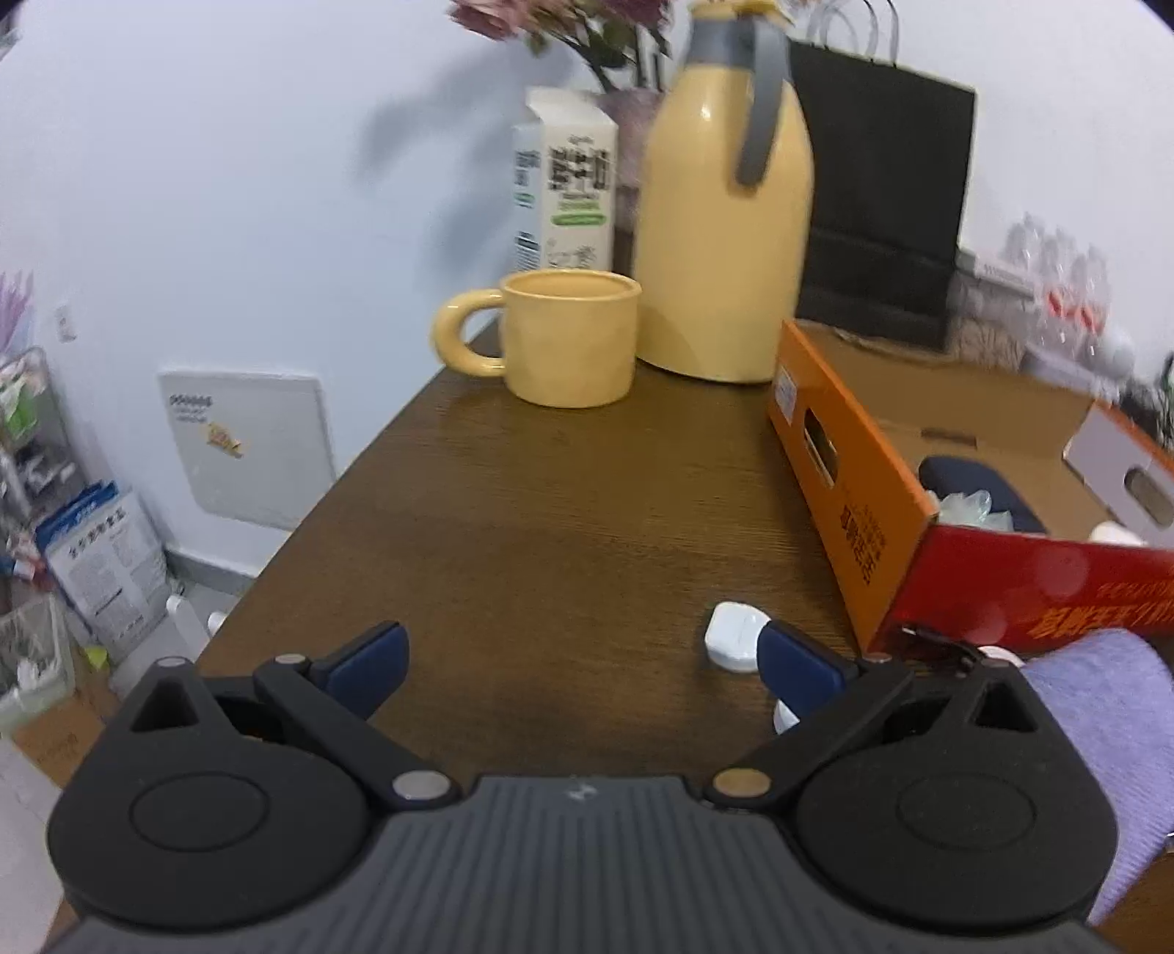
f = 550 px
- Could a parallel gripper set to 74 mm close around the yellow mug located at (566, 338)? (Y/N)
= N
- depth check: the yellow mug located at (566, 338) vs the box located at (844, 500), which is farther
= yellow mug
- What's the as-the-crow-flies distance from the yellow mug located at (566, 338) to the box located at (844, 500) (mm)? No need to be exact. Leave out the unit.
= 195
